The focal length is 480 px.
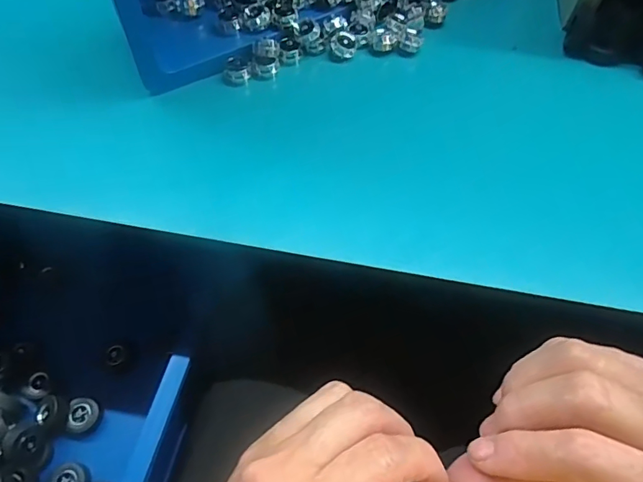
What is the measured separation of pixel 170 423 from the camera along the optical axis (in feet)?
1.337

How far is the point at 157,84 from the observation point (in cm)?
41.9

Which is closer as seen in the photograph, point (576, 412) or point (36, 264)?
point (576, 412)

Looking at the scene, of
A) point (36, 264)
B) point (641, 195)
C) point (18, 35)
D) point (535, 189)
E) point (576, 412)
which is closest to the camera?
point (576, 412)

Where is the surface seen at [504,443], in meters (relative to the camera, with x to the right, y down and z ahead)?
(0.072, 0.080, 0.189)

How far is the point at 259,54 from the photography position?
43.7 cm

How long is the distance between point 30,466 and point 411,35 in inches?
22.34

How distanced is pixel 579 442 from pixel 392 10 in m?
0.449

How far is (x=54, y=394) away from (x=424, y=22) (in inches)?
21.91

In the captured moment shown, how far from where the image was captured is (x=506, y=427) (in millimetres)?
194

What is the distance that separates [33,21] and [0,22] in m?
0.071

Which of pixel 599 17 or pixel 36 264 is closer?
pixel 599 17

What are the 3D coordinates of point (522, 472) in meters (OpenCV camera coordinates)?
(0.076, 0.088, 0.181)

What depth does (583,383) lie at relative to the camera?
0.576ft

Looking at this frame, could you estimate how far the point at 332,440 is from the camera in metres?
0.176

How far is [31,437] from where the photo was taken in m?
0.465

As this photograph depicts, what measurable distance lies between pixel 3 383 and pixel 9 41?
1.020 meters

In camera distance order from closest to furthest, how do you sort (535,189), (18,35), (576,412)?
(576,412), (535,189), (18,35)

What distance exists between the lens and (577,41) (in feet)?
1.627

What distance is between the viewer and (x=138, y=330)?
1.794ft

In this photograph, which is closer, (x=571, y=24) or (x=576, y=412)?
(x=576, y=412)

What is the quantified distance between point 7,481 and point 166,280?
24.4 centimetres

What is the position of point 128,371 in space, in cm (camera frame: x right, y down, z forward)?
(-21.6, 14.6, 52.9)
